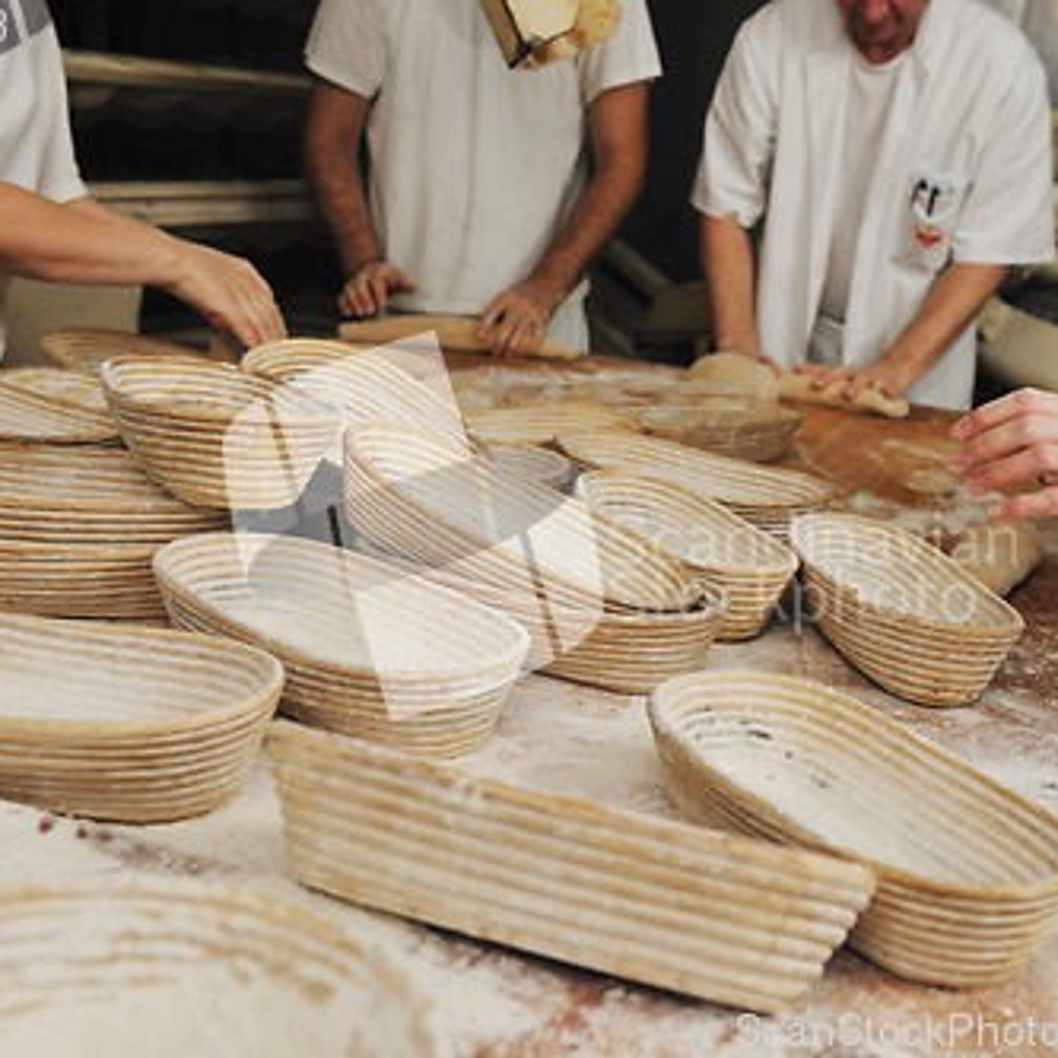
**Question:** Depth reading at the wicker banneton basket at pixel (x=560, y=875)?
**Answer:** 108.8 cm

